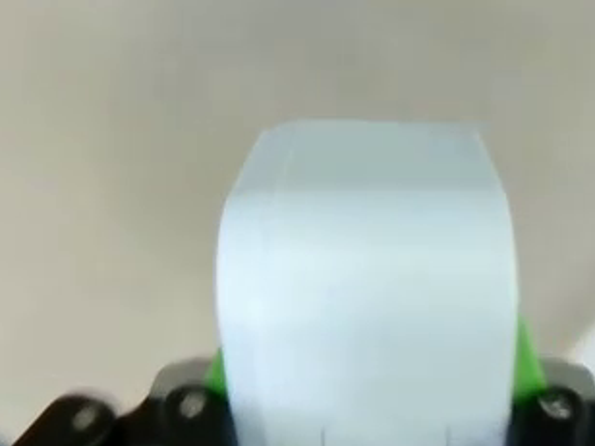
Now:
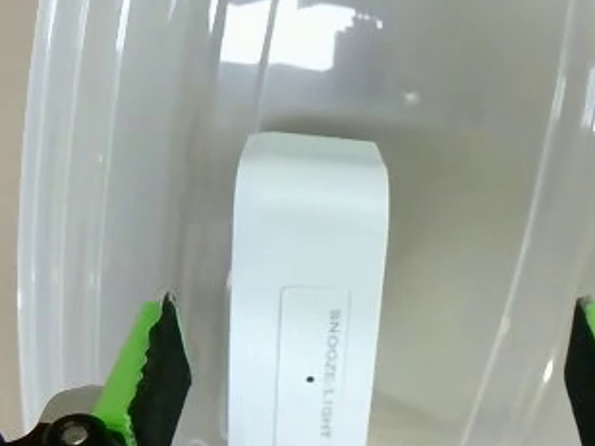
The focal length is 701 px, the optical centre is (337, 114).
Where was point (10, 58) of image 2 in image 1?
[514, 187]
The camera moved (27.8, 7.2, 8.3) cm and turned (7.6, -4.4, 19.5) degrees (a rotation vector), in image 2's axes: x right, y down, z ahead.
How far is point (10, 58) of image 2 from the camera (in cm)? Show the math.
Match in image 1: (514, 187)
Lens distortion: too large to triangulate
Estimated depth ≈ 27.5 cm
